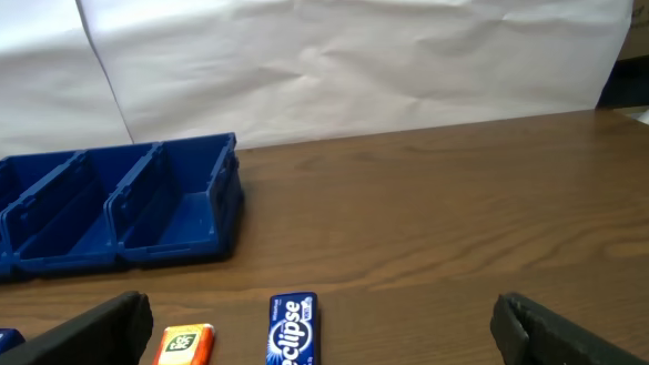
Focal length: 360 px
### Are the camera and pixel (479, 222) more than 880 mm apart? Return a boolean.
False

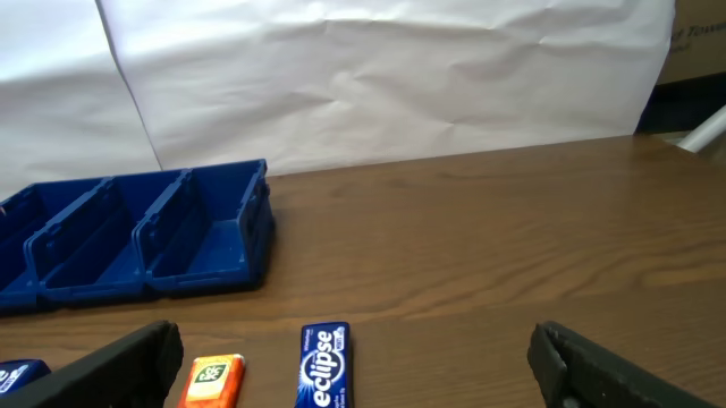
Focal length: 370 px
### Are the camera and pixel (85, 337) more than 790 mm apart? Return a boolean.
False

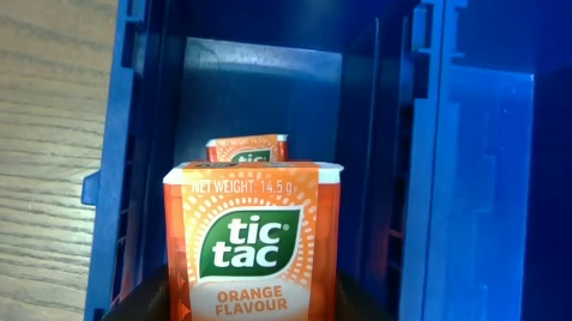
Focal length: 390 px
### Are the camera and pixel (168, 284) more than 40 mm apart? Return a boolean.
True

